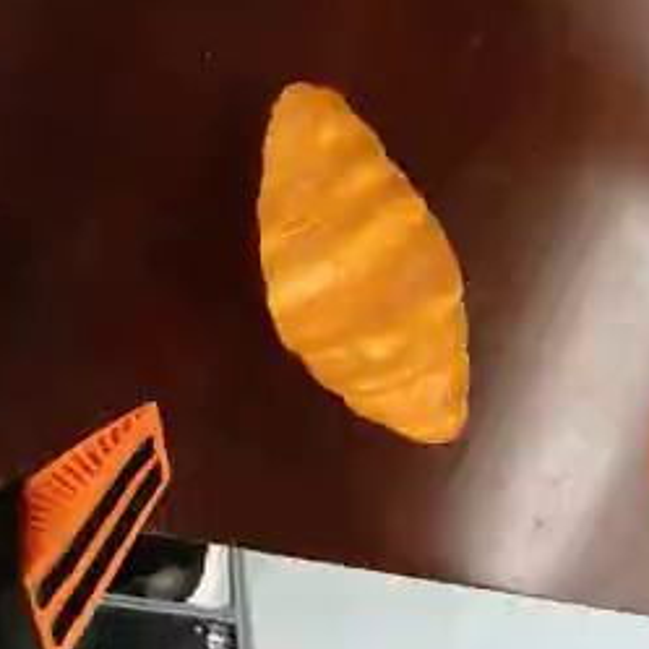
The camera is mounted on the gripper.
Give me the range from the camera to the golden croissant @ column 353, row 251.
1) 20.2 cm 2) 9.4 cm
1
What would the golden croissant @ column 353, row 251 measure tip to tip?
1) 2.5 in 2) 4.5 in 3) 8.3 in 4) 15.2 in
2
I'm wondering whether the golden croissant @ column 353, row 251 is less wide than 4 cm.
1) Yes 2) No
2
